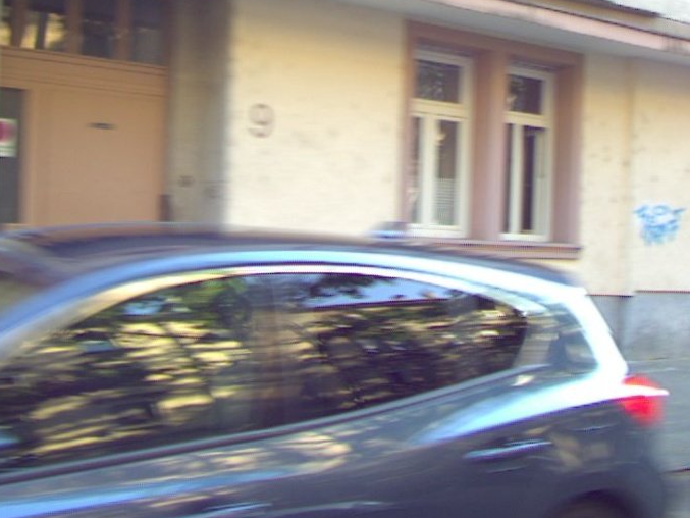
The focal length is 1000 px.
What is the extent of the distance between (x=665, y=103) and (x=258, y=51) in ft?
17.6

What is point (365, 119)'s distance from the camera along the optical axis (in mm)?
9362

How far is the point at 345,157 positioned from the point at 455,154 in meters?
1.71

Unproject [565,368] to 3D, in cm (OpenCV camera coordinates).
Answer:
(72, 35, 334)

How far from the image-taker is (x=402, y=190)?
31.4 ft

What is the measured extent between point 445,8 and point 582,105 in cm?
229

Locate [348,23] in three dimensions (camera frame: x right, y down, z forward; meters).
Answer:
(0.02, -2.08, 9.20)

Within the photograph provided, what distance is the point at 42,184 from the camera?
8296mm

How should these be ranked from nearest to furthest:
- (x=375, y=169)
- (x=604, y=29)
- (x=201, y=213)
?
(x=201, y=213) → (x=375, y=169) → (x=604, y=29)

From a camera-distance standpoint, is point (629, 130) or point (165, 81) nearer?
point (165, 81)

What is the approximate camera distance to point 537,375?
3248 mm

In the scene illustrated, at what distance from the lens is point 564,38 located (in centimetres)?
1082

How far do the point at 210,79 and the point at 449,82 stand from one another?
2907 mm

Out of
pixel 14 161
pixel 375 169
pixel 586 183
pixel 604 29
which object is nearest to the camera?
pixel 14 161

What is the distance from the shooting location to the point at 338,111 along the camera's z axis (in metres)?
9.20

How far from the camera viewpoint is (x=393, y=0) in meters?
9.42

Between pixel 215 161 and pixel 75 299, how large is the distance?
6.29 m

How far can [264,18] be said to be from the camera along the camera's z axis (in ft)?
28.5

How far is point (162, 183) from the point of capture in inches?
348

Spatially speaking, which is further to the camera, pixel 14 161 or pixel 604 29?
pixel 604 29

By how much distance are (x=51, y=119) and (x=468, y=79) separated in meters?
4.36

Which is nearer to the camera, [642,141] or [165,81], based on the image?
[165,81]

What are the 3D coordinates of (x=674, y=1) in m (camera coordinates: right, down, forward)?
(3.80, -2.87, 11.71)
